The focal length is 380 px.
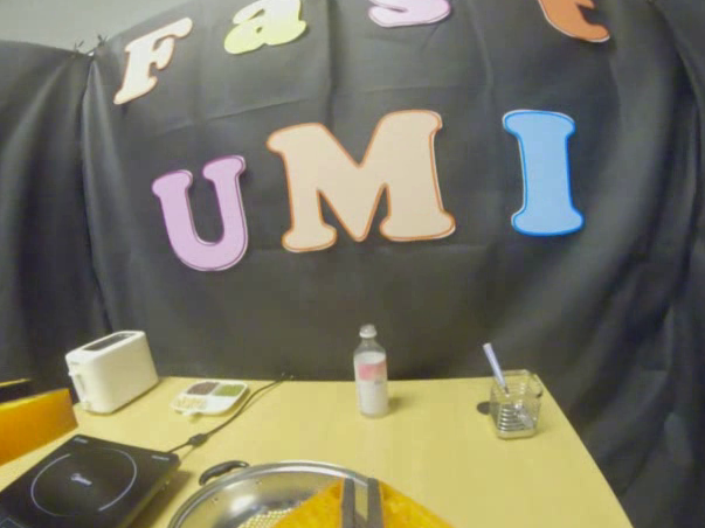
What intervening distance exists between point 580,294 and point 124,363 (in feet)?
3.404

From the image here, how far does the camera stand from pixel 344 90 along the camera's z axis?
0.737m

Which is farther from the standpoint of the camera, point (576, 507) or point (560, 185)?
point (560, 185)

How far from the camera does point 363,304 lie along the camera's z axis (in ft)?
2.645

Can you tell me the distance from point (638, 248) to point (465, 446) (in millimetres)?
607

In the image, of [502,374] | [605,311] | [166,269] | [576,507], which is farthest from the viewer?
[166,269]

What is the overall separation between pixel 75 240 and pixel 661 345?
5.233 feet

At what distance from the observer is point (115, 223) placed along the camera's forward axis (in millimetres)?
894

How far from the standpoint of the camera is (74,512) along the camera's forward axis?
0.277 m

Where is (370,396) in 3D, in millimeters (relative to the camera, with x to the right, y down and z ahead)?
(33, 278, 653)

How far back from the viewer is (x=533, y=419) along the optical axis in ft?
1.772

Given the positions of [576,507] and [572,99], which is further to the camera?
[572,99]

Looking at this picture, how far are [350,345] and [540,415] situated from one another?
1.483 feet

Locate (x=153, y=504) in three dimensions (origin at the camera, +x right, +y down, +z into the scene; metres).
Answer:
(-0.301, 0.379, 0.382)

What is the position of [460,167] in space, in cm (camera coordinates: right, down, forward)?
(21.3, -22.9, 71.9)

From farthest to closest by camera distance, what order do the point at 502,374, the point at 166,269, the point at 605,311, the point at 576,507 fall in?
the point at 166,269, the point at 605,311, the point at 502,374, the point at 576,507

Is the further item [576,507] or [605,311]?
[605,311]

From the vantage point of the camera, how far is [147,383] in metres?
0.781

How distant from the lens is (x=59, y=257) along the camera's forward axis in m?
0.811

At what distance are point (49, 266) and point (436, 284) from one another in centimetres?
99.6

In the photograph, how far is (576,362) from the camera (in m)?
0.731

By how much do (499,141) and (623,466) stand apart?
1.005 m

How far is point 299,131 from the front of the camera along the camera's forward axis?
767 millimetres
